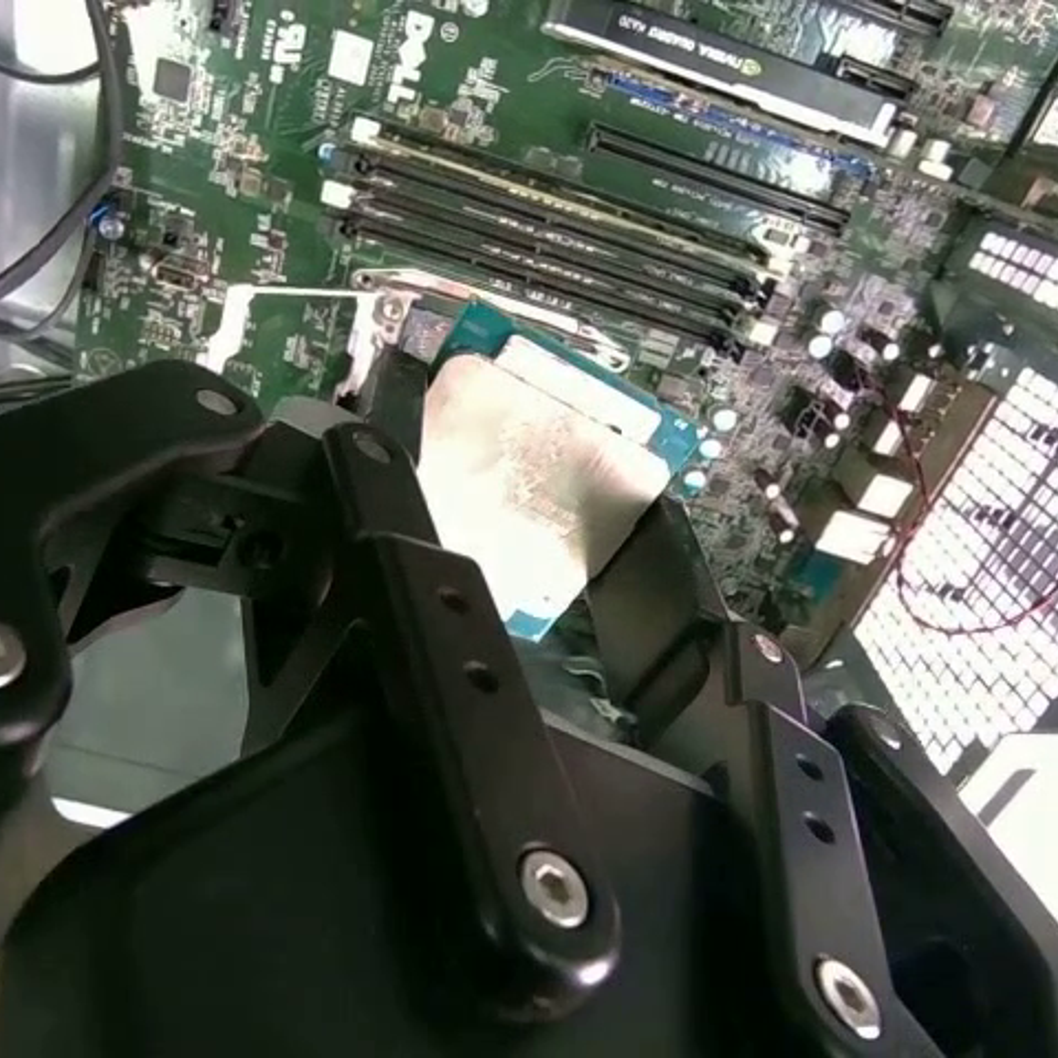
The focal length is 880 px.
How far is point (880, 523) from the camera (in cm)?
31.6
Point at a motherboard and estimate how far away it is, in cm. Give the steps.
Pixel: (719, 192)
Opposite edges: (82, 306), (922, 306)
Size in the image = 922 - 82 = 840 px
Real size ≈ 29.9 cm
Depth = focal length × real size / size in the image = 880 × 29.9 / 840 = 31.3 cm
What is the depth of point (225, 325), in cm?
26.4
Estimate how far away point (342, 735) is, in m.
0.08
